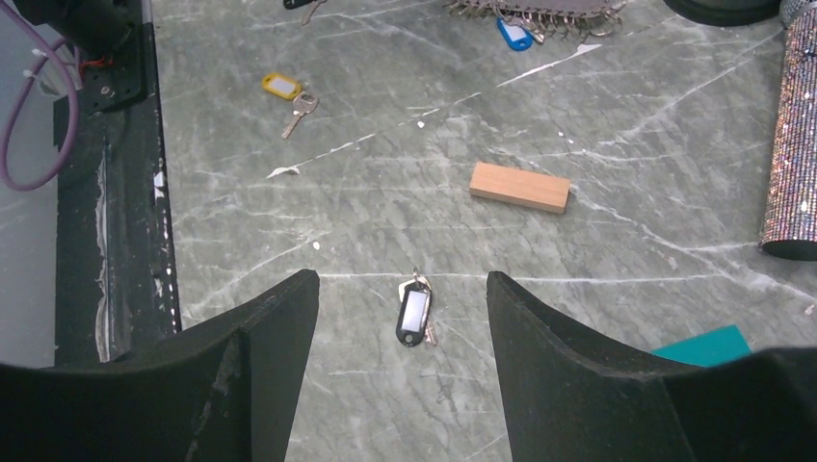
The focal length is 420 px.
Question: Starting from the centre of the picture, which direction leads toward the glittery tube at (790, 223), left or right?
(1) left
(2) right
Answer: (2)

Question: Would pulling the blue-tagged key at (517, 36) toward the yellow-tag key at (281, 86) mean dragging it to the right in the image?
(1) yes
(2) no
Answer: (2)

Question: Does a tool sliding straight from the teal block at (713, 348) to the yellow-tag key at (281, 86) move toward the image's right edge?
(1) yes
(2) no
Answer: (2)

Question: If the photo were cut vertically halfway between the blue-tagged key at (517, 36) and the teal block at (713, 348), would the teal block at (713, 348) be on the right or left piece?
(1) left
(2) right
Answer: (2)

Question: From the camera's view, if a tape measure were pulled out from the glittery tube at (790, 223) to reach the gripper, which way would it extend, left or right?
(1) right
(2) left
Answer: (2)

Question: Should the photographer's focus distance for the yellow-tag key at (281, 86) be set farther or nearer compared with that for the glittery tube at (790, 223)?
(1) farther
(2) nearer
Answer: (1)

